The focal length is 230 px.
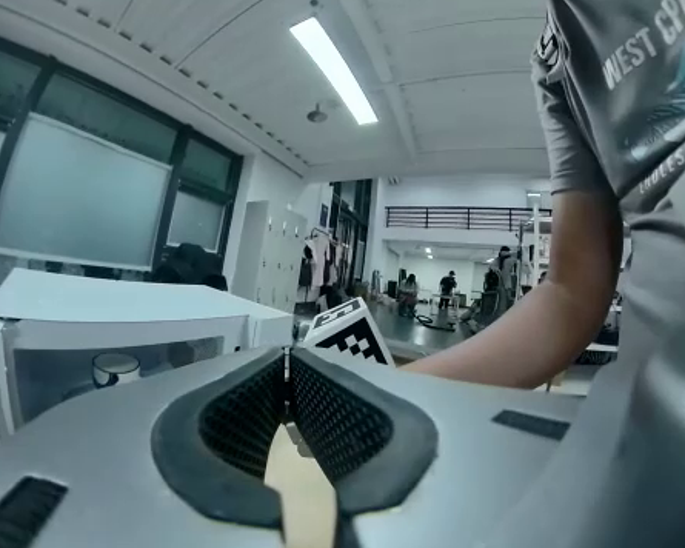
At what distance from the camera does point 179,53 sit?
4.017ft

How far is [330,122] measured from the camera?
258.2cm

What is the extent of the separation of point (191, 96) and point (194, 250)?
6.484 feet

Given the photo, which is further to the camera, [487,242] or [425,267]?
[425,267]

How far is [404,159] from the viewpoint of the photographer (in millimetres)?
3265

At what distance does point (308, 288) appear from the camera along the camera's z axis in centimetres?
424.3

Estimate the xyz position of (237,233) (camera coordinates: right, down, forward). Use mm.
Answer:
(-1370, -521, 2815)

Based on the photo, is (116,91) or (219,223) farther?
(219,223)

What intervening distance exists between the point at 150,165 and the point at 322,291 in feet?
11.875

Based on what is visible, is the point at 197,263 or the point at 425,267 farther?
the point at 425,267

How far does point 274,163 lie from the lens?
125.99 inches

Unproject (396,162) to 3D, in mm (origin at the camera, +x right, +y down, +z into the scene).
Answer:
(872, -1651, 3314)

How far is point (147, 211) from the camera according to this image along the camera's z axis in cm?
192.3

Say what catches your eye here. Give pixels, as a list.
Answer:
- cup (116,371)

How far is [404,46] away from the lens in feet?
4.578

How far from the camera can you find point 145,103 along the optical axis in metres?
1.528

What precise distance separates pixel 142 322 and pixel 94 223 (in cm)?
251.9

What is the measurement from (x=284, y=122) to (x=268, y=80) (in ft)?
2.577
